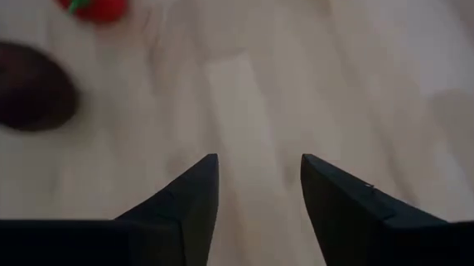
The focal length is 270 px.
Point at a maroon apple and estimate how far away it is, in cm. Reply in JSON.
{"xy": [19, 84], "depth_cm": 17.6}
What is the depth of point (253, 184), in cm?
21.7
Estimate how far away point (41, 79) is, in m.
0.186
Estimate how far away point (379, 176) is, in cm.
21.5
